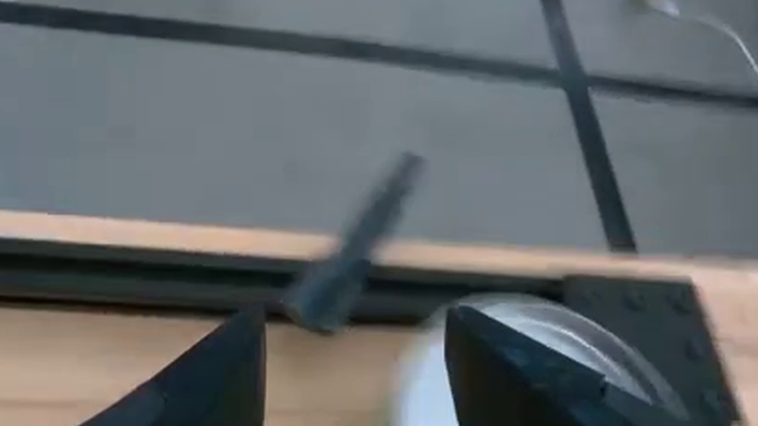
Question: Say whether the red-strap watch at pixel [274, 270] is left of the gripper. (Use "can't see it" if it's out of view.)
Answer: can't see it

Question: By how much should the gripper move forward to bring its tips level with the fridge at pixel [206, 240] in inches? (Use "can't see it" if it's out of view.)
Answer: can't see it

